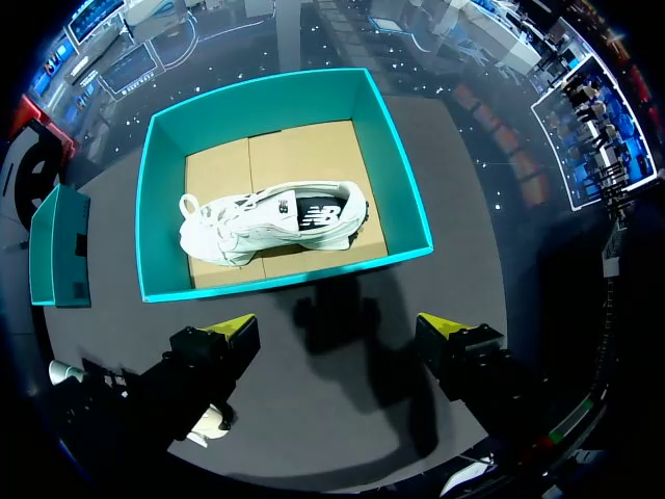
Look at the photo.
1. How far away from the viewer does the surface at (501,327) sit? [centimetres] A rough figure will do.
Its depth is about 38 cm.
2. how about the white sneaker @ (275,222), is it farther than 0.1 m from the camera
Yes
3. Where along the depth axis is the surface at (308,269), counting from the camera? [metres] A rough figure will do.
Around 0.35 m.
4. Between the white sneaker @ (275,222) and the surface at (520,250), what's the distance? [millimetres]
They're about 571 mm apart.
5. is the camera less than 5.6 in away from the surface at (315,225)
No
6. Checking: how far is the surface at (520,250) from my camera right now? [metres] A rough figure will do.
Its depth is about 0.42 m.
